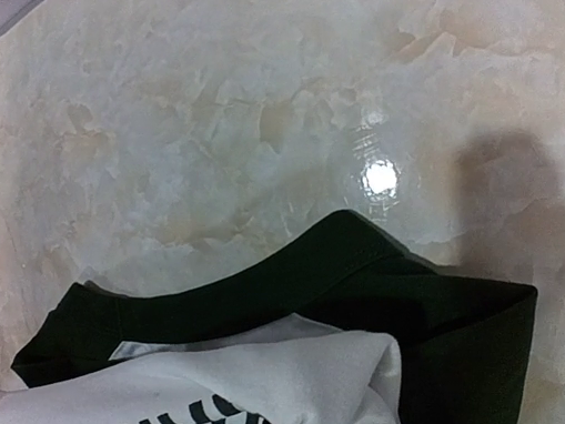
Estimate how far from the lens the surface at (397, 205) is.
0.138 m

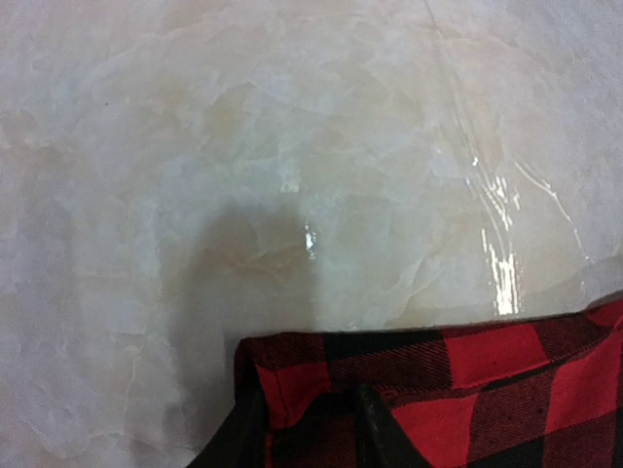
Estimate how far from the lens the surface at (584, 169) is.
0.121 m

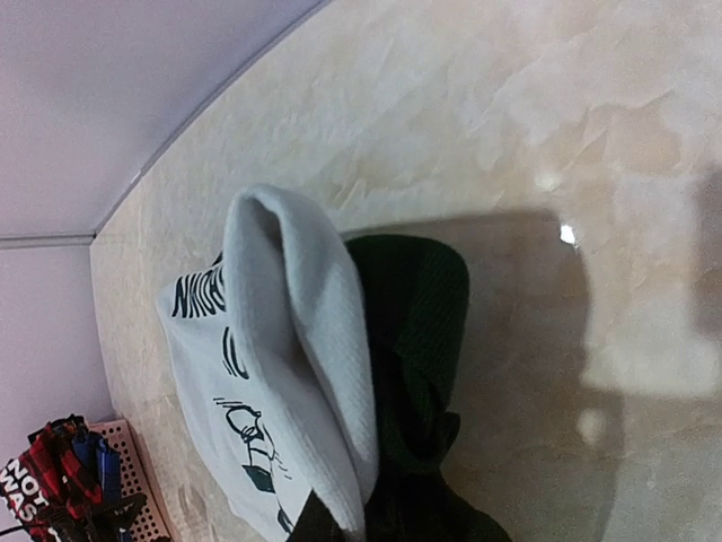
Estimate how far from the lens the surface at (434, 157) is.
0.158 m

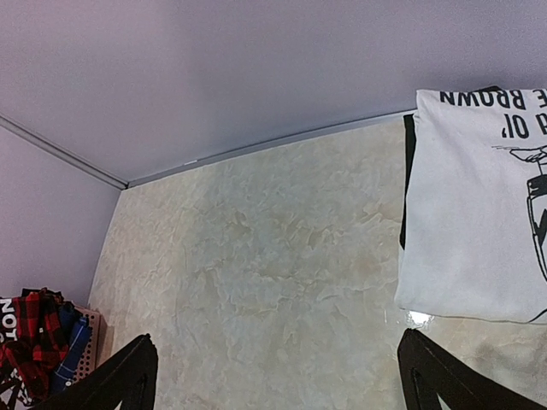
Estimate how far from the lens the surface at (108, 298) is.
0.609 m

